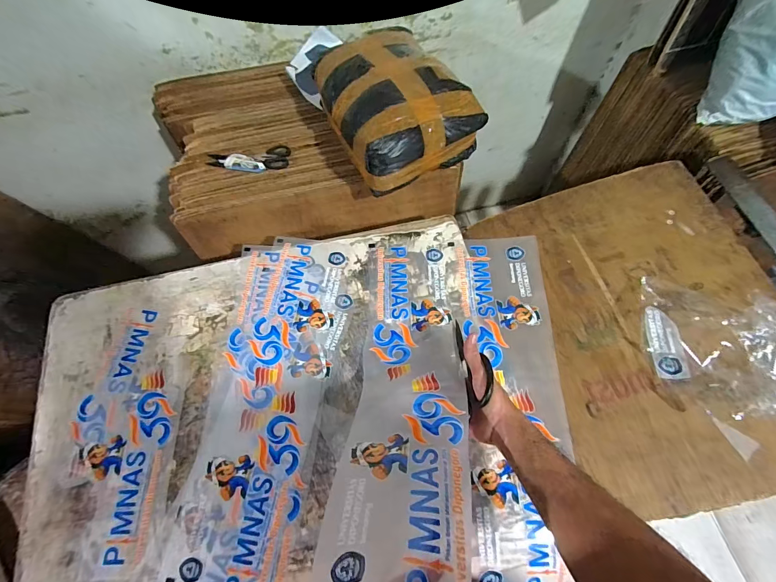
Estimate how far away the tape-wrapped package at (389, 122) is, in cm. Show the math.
Edge pixels: (367, 33), (447, 168)
Physical size ≈ 29.6 cm
Apparent size = √((447 - 367)² + (168 - 33)²) = 157 px
Focal length ≈ 360 px
Distance from the camera = focal length × physical size / apparent size = 360 × 29.6 / 157 = 67.9 cm
